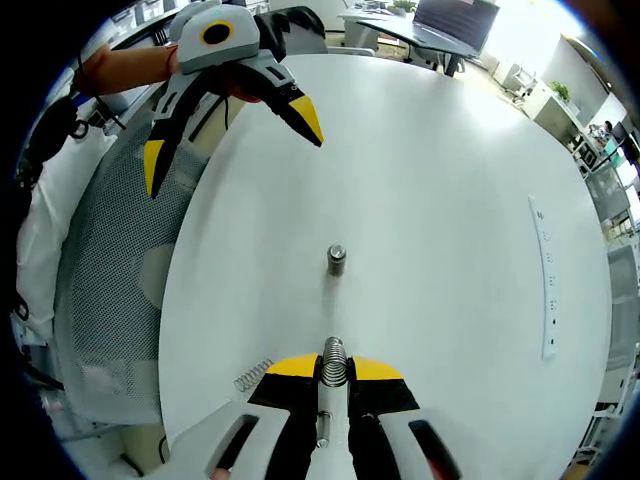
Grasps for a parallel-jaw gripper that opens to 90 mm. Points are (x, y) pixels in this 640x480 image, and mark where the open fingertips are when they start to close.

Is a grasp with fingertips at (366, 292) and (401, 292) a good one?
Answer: No

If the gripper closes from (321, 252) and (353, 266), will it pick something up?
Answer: Yes

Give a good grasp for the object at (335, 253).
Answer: [[312, 241], [360, 284]]

